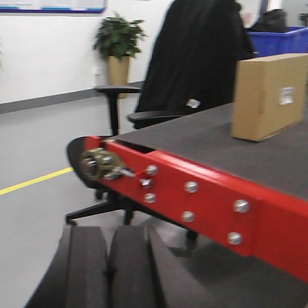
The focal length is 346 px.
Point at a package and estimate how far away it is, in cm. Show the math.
Pixel: (270, 94)
Opposite edges: (266, 138), (275, 56)
Apparent size = √((275 - 266)² + (138 - 56)²) = 82 px
Real size ≈ 17.8 cm
Depth = focal length · real size / apparent size = 346 · 17.8 / 82 = 75.1 cm
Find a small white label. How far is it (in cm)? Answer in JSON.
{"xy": [287, 95], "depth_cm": 76.1}
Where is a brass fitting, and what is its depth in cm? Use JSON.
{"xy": [98, 163], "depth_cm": 72.0}
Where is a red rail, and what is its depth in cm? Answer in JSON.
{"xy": [214, 204], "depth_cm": 56.6}
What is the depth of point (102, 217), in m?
1.92
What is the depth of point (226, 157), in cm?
67.2
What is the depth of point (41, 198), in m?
2.13
